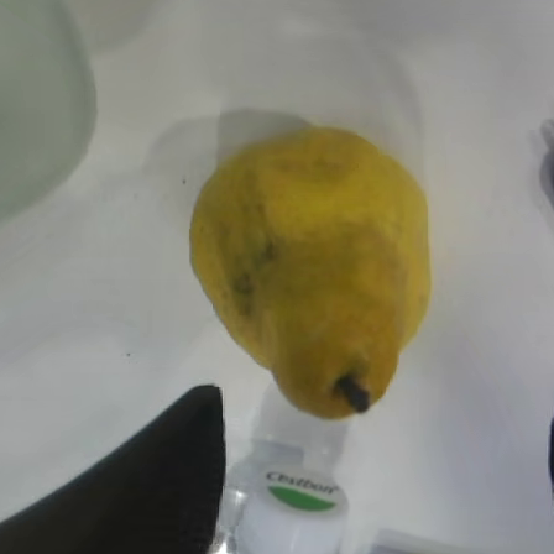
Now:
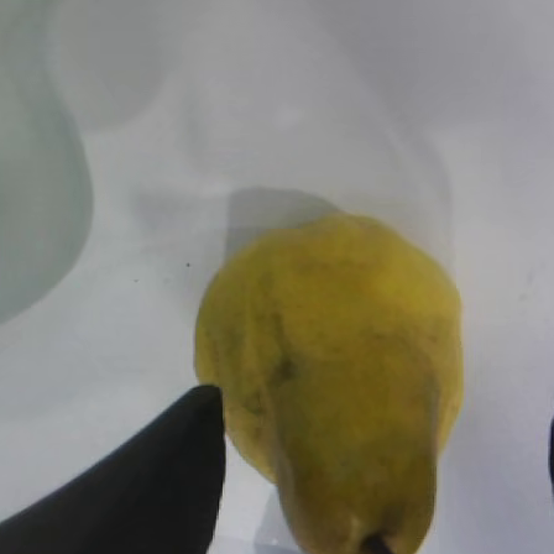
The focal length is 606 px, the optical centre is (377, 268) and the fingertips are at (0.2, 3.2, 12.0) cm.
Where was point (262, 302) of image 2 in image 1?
[247, 195]
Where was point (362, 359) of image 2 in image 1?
[335, 241]
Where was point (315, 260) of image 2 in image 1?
[294, 159]
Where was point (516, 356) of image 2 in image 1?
[483, 265]
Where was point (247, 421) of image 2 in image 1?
[238, 300]
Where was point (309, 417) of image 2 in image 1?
[289, 286]
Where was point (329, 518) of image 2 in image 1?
[308, 364]
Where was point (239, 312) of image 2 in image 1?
[227, 206]
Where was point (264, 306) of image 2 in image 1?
[249, 198]
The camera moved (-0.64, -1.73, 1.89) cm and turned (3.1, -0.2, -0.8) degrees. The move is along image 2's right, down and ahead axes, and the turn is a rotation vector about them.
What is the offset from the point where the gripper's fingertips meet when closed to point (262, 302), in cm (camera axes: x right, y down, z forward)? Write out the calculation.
Match in image 1: (247, 195)
Lens distortion: small
Without the rotation = (247, 195) rotated by (-3.1, 0.2, 0.8) degrees = (251, 226)
Parallax in y = 226 − 302 = -76 px
Pixels from centre = 226 − 268 = -42 px
Depth = (focal length × move down − pixels from centre × move ahead) ÷ parallax = (606 × (-1.73) − (-42) × 1.89) ÷ (-76) = (-1048.38 − (-79.38)) ÷ (-76) = -969 ÷ (-76) = 12.8 cm
Right of the camera = (x − centre x) × depth ÷ focal length = (262 − 377) × 12.8 ÷ 606 = -2.4 cm
Down from the camera = (y − centre y) × depth ÷ focal length = (302 − 268) × 12.8 ÷ 606 = 0.7 cm
From the fingertips = (right, down, depth) − fingertips = (-2.4, 0.7, 12.8) − (0.2, 3.2, 12.0) = (-2.6, -2.5, 0.8) cm
Would the fingertips close on that exact spot? no
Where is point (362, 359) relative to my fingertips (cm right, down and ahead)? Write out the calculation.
Match in image 1: (335, 241)
Lens distortion: small
Without the rotation = (335, 241) rotated by (-3.1, 0.2, 0.8) degrees = (337, 273)
Parallax in y = 273 − 359 = -86 px
Pixels from centre = 273 − 268 = 5 px
Depth = (focal length × move down − pixels from centre × move ahead) ÷ parallax = (606 × (-1.73) − 5 × 1.89) ÷ (-86) = (-1048.38 − 9.45) ÷ (-86) = -1057.83 ÷ (-86) = 12.3 cm
Right of the camera = (x − centre x) × depth ÷ focal length = (362 − 377) × 12.3 ÷ 606 = -0.3 cm
Down from the camera = (y − centre y) × depth ÷ focal length = (359 − 268) × 12.3 ÷ 606 = 1.8 cm
From the fingertips = (right, down, depth) − fingertips = (-0.3, 1.8, 12.3) − (0.2, 3.2, 12.0) = (-0.5, -1.4, 0.3) cm
Would the fingertips close on that exact spot? maybe
